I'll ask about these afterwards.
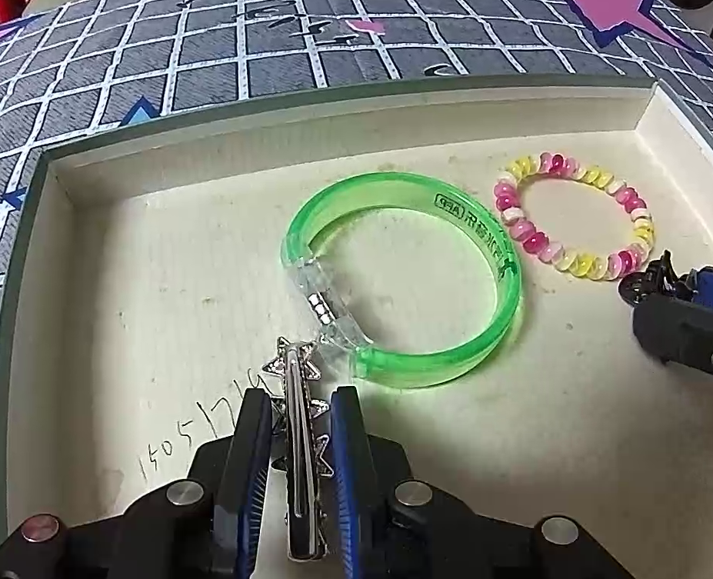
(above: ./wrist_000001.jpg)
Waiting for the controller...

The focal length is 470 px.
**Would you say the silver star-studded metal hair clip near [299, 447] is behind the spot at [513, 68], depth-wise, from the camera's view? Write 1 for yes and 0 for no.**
0

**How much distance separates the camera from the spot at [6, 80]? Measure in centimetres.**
roughly 23.4 centimetres

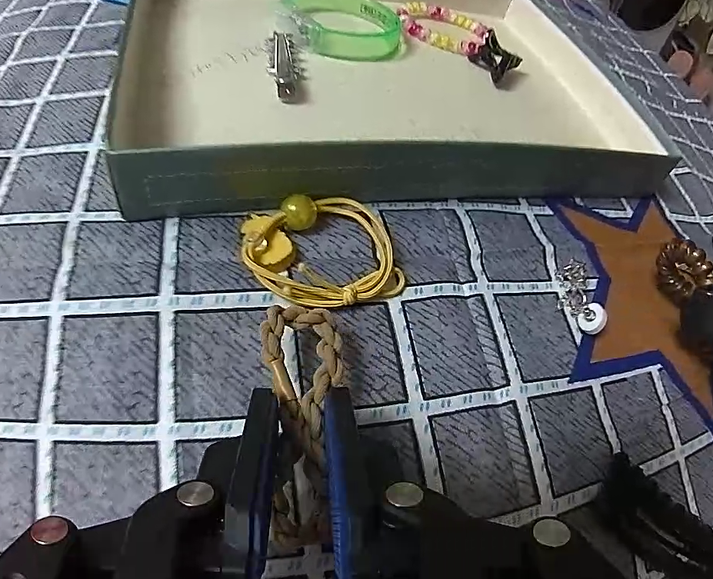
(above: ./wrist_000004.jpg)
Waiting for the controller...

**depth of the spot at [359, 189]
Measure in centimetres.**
roughly 18.2 centimetres

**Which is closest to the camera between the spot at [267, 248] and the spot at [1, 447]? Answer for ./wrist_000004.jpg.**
the spot at [1, 447]

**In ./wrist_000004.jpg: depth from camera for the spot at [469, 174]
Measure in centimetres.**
roughly 18.9 centimetres

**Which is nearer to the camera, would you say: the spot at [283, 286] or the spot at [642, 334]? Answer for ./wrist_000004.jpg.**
the spot at [283, 286]

